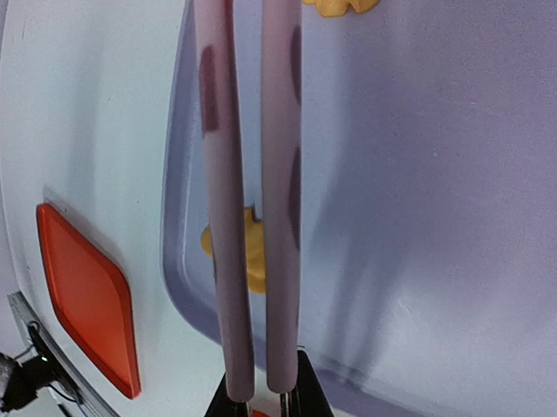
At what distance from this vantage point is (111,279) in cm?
21.4

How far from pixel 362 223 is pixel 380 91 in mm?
51

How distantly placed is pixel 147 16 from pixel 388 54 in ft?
0.462

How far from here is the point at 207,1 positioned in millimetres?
45

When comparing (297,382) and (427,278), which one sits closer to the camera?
(297,382)

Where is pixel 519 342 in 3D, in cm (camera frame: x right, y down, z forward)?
(10.0, 5.5, 9.5)

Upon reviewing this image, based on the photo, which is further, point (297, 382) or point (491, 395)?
point (491, 395)

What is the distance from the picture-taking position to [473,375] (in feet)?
0.351

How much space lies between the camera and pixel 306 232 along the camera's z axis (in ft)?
0.435

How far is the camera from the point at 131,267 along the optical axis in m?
0.214

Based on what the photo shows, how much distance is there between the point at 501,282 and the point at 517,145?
0.051 m

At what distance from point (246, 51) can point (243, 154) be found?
47 millimetres

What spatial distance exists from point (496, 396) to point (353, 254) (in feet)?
0.331

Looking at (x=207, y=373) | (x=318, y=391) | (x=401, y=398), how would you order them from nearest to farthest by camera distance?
(x=318, y=391)
(x=401, y=398)
(x=207, y=373)

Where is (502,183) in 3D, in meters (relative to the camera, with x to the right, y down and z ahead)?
(0.078, -0.008, 0.089)

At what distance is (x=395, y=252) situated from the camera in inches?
4.54

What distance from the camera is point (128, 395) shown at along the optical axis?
0.926 feet

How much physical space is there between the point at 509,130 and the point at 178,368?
25.9 centimetres

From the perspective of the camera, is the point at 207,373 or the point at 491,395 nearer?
the point at 491,395

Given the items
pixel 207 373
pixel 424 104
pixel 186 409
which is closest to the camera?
pixel 424 104

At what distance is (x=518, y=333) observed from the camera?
0.094m

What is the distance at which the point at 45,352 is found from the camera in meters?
0.445

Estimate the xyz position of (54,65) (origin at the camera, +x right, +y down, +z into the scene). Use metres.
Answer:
(-0.212, -0.137, 0.223)
